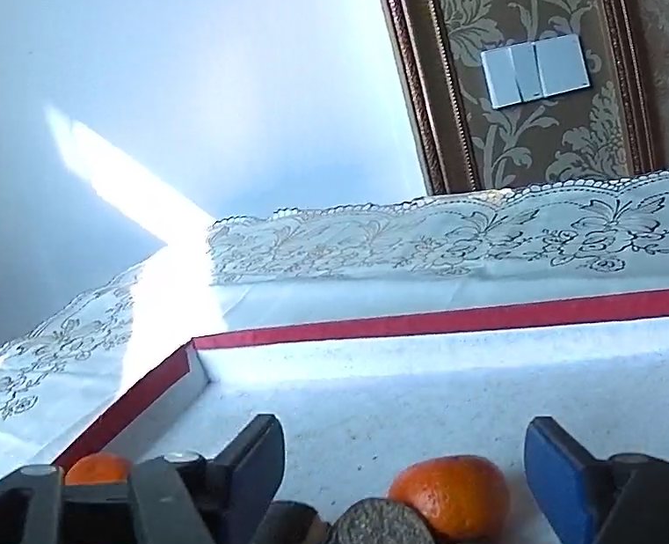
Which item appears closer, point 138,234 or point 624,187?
point 624,187

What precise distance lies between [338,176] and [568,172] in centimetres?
36.8

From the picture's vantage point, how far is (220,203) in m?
1.00

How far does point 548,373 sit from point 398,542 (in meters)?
0.16

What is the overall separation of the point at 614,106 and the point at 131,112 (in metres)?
0.76

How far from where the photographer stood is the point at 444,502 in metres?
0.21

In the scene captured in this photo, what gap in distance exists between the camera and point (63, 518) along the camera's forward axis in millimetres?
75

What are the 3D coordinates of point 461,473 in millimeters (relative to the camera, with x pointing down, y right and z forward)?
(69, 43, 216)

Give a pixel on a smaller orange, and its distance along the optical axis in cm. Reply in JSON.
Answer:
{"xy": [450, 496], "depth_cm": 21.1}

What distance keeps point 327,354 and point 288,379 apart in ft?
0.11

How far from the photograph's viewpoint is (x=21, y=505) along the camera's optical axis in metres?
0.08

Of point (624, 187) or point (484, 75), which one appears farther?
point (484, 75)

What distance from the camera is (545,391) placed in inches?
12.18

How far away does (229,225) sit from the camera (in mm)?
865

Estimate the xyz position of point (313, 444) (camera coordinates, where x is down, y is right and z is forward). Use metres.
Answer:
(0.089, -0.012, 0.330)

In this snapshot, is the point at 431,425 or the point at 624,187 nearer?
the point at 431,425

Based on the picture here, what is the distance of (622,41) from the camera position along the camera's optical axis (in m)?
0.96

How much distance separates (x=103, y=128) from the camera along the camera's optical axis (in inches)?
36.78
